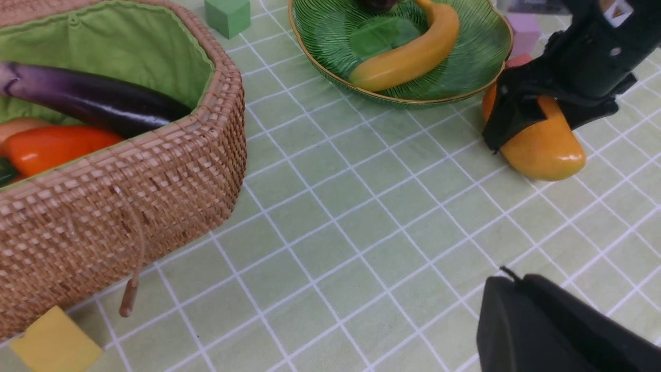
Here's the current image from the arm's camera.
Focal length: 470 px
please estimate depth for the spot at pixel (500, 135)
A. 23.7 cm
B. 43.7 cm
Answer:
B
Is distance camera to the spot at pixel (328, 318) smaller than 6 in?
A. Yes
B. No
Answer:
B
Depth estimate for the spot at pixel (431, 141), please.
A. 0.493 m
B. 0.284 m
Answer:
A
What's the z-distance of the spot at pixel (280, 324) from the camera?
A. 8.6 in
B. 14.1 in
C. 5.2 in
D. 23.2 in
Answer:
B
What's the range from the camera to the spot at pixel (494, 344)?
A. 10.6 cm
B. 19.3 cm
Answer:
A
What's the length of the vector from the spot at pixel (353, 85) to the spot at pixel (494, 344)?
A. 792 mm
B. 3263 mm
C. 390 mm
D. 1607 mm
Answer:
C
